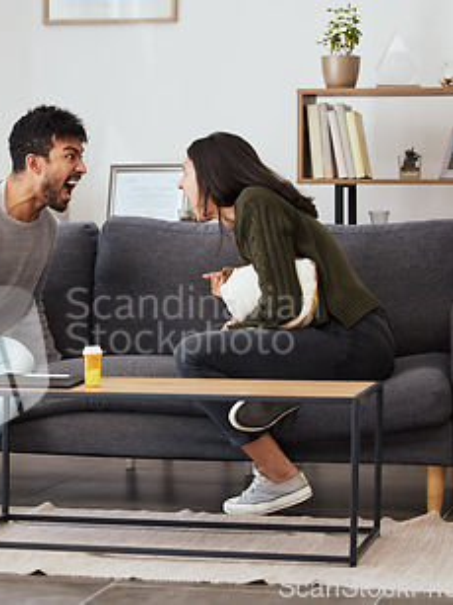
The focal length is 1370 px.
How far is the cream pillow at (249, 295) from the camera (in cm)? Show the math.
Edges: (220, 293), (318, 293)
True span: about 25.2 cm
Apparent span = 318 - 220 = 98 px
Distance from the camera = focal length * true span / apparent span = 1370 * 25.2 / 98 = 352.3 cm
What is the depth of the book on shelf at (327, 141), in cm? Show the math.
Edges: (324, 103), (328, 178)
True span: about 29.0 cm
Apparent span = sqrt((328 - 324)^2 + (178 - 103)^2) = 75 px
Distance from the camera = focal length * true span / apparent span = 1370 * 29.0 / 75 = 529.7 cm
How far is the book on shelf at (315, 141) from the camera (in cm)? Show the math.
Edges: (314, 103), (317, 179)
True span: about 29.0 cm
Apparent span = sqrt((317 - 314)^2 + (179 - 103)^2) = 76 px
Distance from the camera = focal length * true span / apparent span = 1370 * 29.0 / 76 = 522.8 cm
